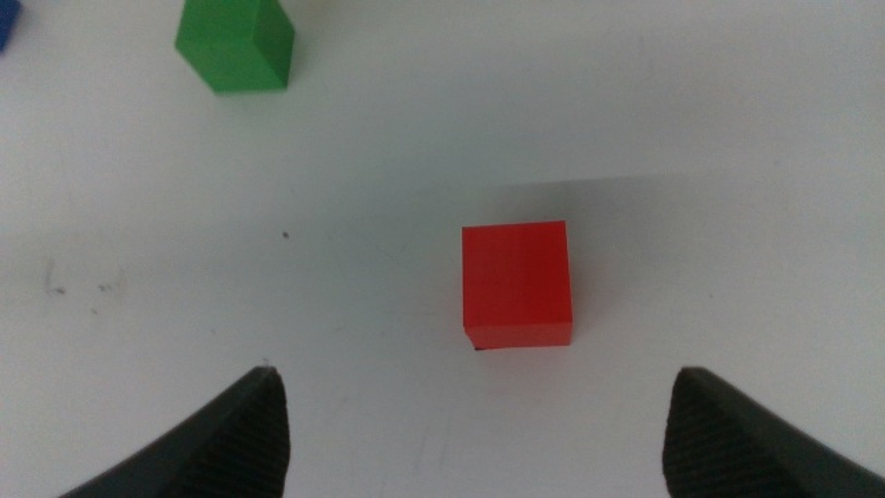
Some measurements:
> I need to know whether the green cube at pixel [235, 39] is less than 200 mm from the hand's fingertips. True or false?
false
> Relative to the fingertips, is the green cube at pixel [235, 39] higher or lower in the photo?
higher
